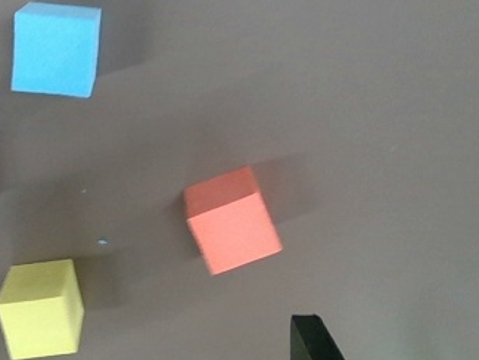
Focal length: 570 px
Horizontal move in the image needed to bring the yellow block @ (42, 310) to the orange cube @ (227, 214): right.
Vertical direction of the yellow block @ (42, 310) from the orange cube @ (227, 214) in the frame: down
